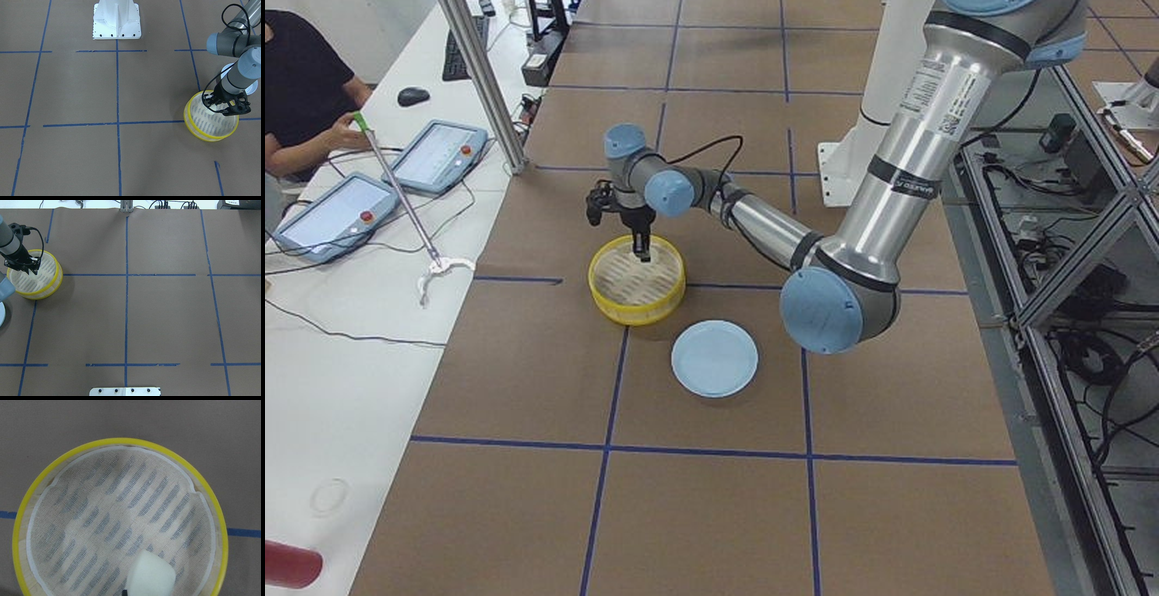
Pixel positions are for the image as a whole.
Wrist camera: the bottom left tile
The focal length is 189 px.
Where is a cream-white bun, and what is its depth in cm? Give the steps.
Position in the image: (151, 575)
Opposite edges: (128, 571), (174, 585)
Apparent size = sqrt((174 - 128)^2 + (585 - 571)^2) = 48 px
Actual size: about 4.1 cm
Depth = focal length * actual size / apparent size = 189 * 4.1 / 48 = 16.1 cm
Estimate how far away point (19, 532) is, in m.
0.195
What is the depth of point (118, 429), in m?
0.251
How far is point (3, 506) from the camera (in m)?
0.261
